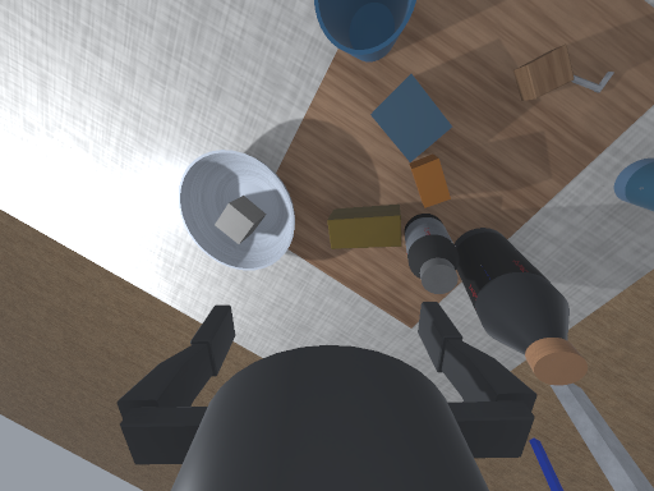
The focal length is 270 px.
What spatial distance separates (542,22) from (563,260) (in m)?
0.248

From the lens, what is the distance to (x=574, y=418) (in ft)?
4.159

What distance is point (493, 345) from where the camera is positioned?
15.45 inches

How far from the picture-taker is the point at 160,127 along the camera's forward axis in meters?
0.358

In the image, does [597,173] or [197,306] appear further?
[197,306]

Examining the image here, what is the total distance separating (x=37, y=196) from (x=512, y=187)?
0.696m

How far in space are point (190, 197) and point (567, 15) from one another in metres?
0.424

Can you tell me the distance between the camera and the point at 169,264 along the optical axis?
0.452 metres

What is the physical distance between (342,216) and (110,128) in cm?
34.2

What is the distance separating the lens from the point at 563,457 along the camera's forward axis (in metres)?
1.648

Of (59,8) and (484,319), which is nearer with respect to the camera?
(484,319)

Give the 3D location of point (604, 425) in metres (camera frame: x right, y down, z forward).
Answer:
(1.256, 0.811, 1.239)

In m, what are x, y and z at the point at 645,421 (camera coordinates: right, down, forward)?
(1.667, 0.919, 1.433)

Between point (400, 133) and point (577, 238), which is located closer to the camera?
point (400, 133)

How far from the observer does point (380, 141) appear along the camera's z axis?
31.2 centimetres

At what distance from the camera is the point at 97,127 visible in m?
0.376

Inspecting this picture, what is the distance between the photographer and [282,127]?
1.074 ft

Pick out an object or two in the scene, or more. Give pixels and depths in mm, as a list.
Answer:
- bottle (519, 306): 210 mm
- block (365, 226): 308 mm
- cup (363, 24): 268 mm
- bowl (220, 188): 366 mm
